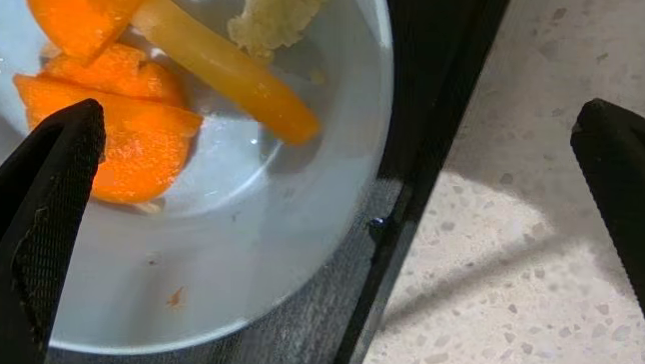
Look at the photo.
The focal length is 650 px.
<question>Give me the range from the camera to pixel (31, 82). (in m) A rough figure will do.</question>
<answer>~0.16 metres</answer>
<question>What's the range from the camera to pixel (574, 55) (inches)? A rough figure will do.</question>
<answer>~6 inches</answer>
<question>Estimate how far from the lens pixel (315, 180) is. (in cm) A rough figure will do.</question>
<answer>~15 centimetres</answer>
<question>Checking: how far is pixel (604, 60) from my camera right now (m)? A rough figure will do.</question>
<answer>~0.16 metres</answer>
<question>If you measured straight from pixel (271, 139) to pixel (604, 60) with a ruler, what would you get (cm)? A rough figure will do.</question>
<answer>~9 centimetres</answer>
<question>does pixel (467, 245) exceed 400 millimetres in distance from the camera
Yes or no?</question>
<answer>no</answer>
